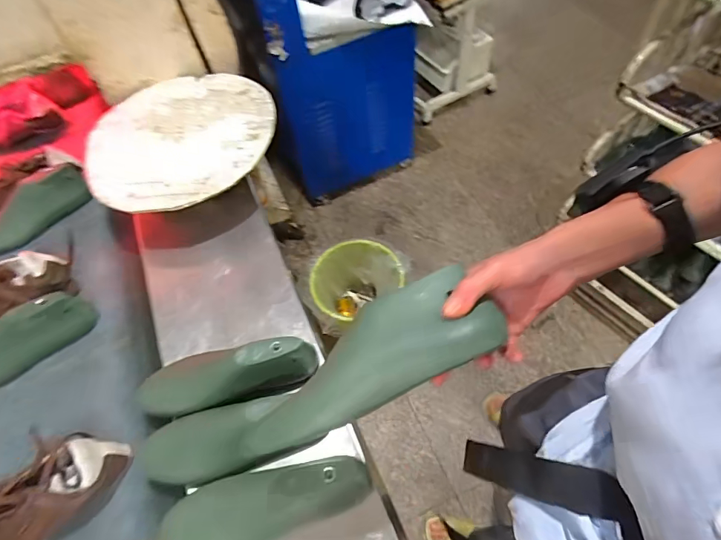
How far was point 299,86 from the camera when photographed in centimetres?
125.3

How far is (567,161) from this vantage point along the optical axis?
164.6cm

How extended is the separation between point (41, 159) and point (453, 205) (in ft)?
4.16

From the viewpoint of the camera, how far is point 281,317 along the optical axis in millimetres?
695

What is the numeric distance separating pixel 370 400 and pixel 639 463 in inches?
7.74

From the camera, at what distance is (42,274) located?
0.74 m

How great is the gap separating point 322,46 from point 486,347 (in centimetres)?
110.2

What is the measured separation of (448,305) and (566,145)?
5.329ft

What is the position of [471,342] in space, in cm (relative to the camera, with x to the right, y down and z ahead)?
(9.4, 6.1, 35.8)

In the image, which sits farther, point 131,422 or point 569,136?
point 569,136

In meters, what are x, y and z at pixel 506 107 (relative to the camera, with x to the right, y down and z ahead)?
(0.634, -0.713, 1.857)

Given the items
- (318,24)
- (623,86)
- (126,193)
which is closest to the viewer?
(126,193)

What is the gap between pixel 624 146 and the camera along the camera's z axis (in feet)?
3.40

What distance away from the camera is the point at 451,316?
356mm

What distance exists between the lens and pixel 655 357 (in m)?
0.24

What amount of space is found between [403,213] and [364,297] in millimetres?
409

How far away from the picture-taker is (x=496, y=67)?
1.85 m

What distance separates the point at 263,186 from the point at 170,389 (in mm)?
929

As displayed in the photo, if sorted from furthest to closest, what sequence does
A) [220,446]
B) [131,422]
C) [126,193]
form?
[126,193], [131,422], [220,446]

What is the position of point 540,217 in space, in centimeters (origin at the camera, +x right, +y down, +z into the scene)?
(65.8, -19.1, 155.4)

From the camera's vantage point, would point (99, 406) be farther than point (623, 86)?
No

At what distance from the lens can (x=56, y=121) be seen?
1.00 metres

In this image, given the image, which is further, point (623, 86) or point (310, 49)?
point (310, 49)
